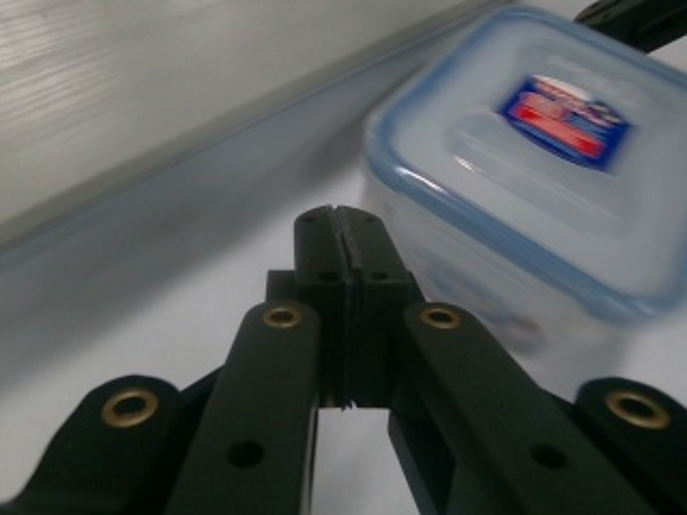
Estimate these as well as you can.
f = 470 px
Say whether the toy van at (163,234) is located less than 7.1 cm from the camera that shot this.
I don't see a toy van.
Tell me how far it is between point (254,26) and point (78,312). [cm] Roughly is fine.
roughly 15 cm
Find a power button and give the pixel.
I don't see any power button in this image.
Point to the box, then give the depth in cm.
(557,162), 13 cm
